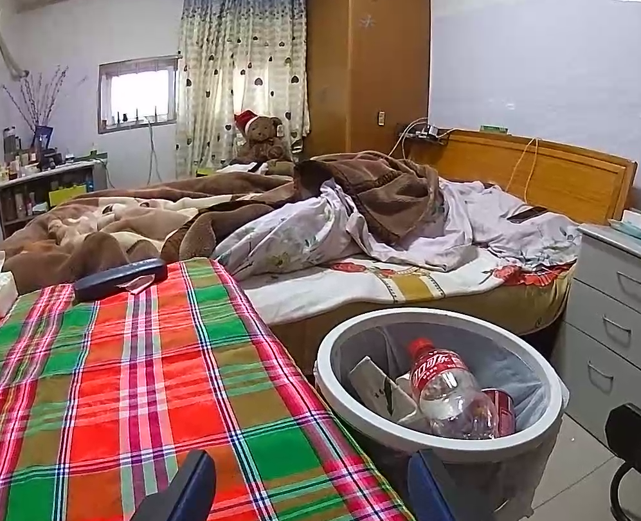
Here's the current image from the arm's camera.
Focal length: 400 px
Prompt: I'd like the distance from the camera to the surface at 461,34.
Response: 1951 millimetres

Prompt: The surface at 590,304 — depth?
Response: 943 millimetres

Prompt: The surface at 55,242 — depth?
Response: 908 millimetres

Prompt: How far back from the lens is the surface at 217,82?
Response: 2579 millimetres

